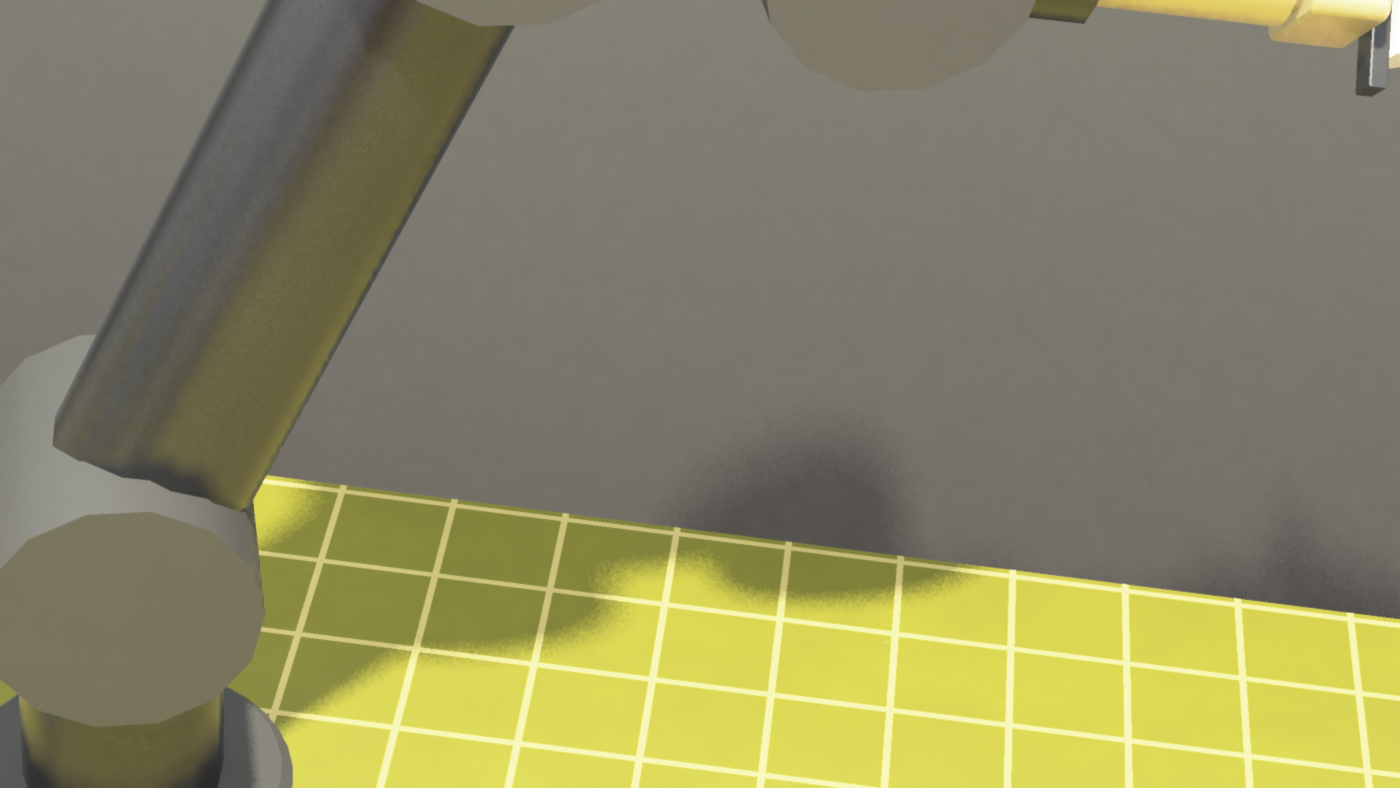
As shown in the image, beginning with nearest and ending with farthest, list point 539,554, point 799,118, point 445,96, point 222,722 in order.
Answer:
point 445,96 < point 222,722 < point 539,554 < point 799,118

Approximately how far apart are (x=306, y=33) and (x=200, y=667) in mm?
220

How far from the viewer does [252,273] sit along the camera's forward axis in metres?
0.963

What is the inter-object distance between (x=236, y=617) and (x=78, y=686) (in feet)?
0.183

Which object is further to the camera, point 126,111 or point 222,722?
point 126,111

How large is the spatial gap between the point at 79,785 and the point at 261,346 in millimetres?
188

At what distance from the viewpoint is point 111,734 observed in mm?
1057

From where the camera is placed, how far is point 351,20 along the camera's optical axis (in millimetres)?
922

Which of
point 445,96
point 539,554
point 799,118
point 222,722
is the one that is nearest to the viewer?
point 445,96

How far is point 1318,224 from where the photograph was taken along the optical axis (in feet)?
4.610

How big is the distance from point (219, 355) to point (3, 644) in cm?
12.0

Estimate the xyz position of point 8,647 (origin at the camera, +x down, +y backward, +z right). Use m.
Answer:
(0.079, -1.010, -0.216)

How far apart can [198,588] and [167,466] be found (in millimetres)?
41

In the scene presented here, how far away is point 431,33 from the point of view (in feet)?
3.030

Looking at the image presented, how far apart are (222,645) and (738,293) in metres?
0.478

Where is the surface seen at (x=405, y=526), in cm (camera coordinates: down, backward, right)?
(5.3, -128.8, -11.8)

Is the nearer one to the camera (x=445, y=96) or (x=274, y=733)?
(x=445, y=96)

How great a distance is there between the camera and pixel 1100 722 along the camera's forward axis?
1.228 metres

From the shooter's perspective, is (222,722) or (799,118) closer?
(222,722)

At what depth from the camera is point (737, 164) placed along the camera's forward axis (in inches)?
55.73

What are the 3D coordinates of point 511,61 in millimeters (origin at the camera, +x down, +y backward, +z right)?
(-144, -1396, -82)

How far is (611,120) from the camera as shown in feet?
4.621

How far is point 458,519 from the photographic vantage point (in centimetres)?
129.5
